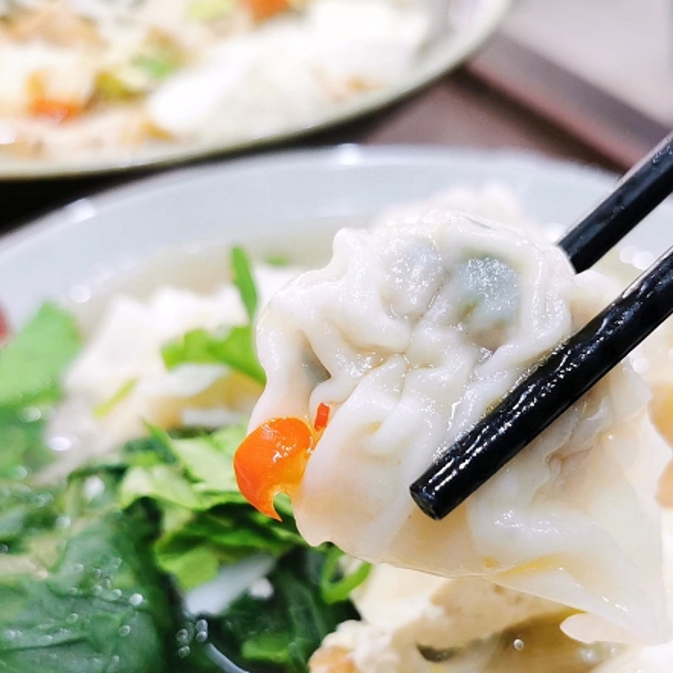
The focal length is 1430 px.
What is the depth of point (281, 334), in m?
0.177
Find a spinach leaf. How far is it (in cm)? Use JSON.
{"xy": [43, 614], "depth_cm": 20.9}
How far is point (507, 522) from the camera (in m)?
0.173
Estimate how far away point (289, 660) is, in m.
0.220
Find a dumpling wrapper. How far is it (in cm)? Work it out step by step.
Pixel: (434, 385)
Opposite edges: (327, 266), (669, 632)
Apparent span = sqrt((669 - 327)^2 + (632 - 266)^2) = 501 px
Physical span: about 6.1 cm
Depth = focal length * physical span / apparent span = 1430 * 6.1 / 501 = 17.4 cm
